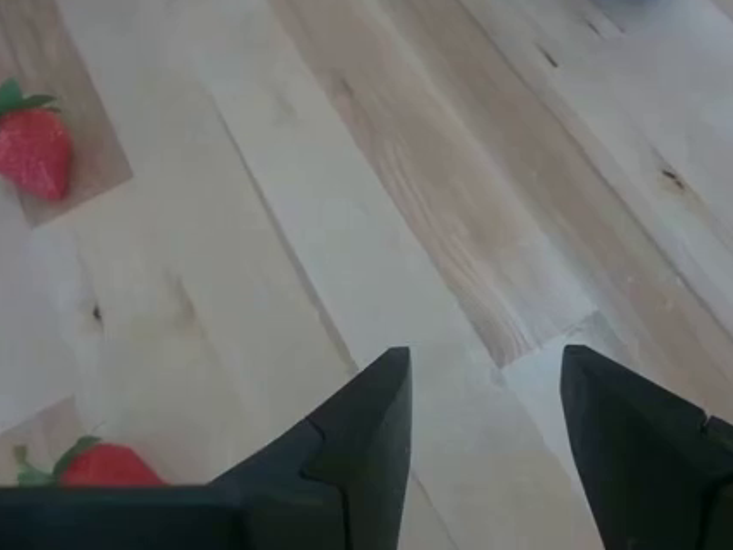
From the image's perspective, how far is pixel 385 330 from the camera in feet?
0.69

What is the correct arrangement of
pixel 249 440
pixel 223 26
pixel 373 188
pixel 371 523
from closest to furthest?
pixel 371 523 → pixel 249 440 → pixel 373 188 → pixel 223 26

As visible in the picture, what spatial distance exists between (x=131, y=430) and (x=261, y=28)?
0.18 m

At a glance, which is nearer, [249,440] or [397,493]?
[397,493]

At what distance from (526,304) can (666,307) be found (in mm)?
52

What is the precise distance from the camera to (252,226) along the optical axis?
0.23 meters

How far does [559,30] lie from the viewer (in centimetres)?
24.4

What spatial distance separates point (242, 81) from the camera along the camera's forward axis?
258 mm

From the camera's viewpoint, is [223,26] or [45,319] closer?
[45,319]

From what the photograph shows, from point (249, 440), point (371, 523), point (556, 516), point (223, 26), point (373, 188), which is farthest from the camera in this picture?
point (223, 26)

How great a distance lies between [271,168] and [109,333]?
8.9cm

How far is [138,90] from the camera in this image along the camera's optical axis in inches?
10.38

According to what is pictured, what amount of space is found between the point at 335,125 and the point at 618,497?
0.650 feet

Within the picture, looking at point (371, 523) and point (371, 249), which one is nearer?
point (371, 523)

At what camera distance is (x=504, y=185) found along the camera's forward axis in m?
0.22

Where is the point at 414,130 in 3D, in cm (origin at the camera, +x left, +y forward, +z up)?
(-2.1, 23.7, 6.1)

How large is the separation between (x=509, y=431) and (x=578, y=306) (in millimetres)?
53

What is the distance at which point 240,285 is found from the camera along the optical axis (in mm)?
224

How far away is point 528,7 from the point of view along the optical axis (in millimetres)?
251

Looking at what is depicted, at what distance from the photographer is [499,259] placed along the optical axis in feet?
0.70

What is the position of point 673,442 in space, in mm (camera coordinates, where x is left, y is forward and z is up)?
(-37, 63, -20)

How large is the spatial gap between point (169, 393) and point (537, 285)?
5.55 inches

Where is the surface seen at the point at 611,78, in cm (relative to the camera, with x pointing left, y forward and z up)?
(-10.7, 23.2, 8.6)
